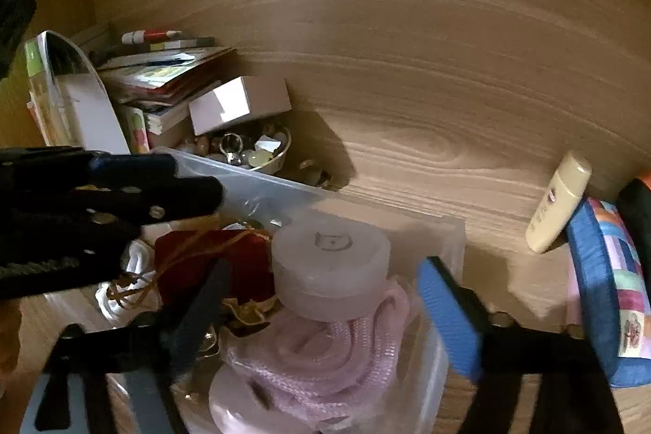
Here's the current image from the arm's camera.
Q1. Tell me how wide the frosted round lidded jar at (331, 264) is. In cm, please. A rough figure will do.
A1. about 6 cm

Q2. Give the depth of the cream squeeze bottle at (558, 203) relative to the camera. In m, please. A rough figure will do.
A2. about 0.19 m

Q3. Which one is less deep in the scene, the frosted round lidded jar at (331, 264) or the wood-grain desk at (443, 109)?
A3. the frosted round lidded jar

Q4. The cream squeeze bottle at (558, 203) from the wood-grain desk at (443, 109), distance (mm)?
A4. about 135 mm

